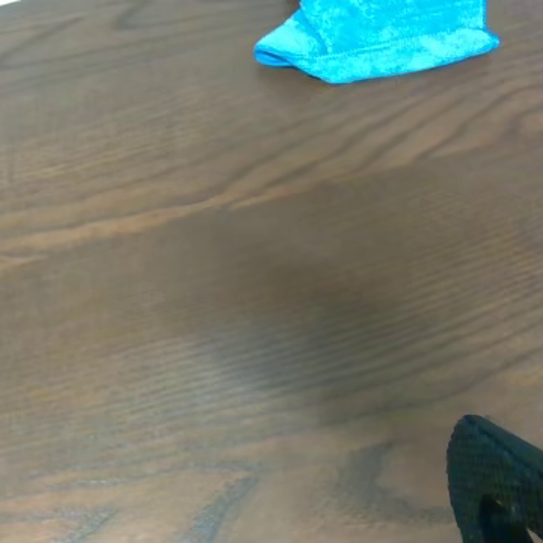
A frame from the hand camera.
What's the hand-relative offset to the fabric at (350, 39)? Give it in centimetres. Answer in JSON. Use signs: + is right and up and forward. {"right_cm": 11.5, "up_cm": 7.7, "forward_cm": 37.9}
